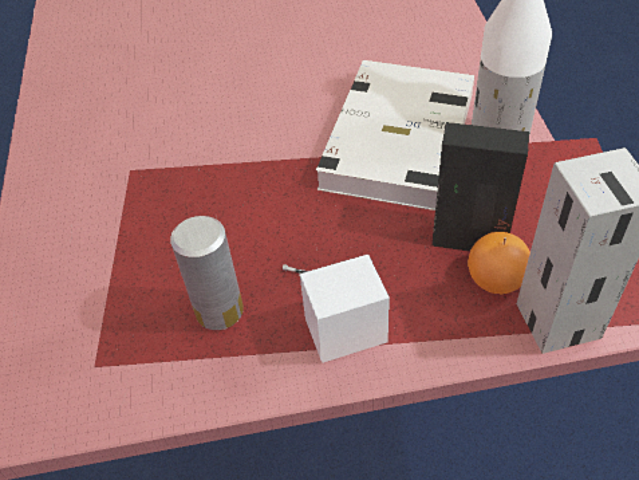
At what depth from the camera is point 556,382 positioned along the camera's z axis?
1.61 meters

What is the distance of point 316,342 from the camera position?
2.414ft

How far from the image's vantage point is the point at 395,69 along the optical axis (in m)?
1.01

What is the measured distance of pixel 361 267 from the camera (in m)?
0.72

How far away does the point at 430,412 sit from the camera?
1.59 meters

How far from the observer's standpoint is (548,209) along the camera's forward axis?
64.4 cm

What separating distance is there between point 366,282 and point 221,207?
0.893ft

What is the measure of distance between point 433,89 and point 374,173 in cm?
18.7

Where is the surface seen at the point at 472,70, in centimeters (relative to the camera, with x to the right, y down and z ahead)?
(23.1, -25.6, 105.8)

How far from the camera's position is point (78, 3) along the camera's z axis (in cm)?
123.9

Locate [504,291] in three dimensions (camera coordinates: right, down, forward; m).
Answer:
(0.202, 0.056, 0.759)

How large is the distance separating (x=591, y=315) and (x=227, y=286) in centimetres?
37.1

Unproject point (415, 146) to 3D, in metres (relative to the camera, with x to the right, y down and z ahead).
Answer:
(0.125, -0.119, 0.902)

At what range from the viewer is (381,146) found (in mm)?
906

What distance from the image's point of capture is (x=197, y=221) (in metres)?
0.70

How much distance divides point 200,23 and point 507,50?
58.8 centimetres
